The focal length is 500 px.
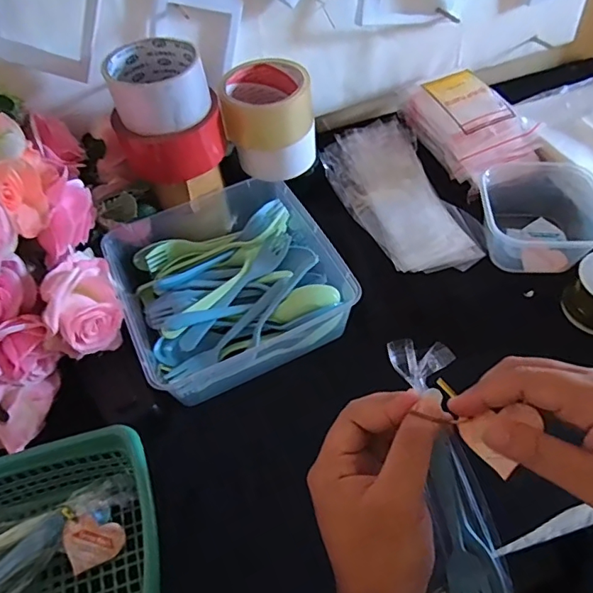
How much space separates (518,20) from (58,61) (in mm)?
566

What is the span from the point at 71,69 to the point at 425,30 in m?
0.412

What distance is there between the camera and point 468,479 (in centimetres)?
30.3

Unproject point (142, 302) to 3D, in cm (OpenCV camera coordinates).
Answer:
(-16.2, 0.6, 51.9)

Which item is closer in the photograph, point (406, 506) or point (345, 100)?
point (406, 506)

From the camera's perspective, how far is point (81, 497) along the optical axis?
0.371m

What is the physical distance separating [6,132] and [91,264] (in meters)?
0.125

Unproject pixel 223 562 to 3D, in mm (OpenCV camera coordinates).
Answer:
(-65, 237, 441)

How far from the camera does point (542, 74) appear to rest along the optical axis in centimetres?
76.4

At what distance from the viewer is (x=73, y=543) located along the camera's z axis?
1.216 ft

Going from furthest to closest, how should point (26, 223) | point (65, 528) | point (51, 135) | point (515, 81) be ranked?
point (515, 81) > point (51, 135) > point (26, 223) > point (65, 528)

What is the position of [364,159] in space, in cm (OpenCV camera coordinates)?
(8.5, -17.0, 61.4)

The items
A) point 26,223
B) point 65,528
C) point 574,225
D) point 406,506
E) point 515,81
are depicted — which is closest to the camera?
point 406,506

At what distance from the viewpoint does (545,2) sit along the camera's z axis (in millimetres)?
645

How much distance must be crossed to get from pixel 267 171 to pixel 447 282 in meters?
0.230

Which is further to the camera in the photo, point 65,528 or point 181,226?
point 181,226

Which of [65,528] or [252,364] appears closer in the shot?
[65,528]

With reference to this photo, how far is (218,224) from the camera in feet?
1.882

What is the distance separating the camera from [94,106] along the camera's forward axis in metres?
0.539

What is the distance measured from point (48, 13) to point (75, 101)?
87 mm

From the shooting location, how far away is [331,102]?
644 mm

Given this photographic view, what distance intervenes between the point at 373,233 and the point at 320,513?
34.7cm

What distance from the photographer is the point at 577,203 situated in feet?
1.824
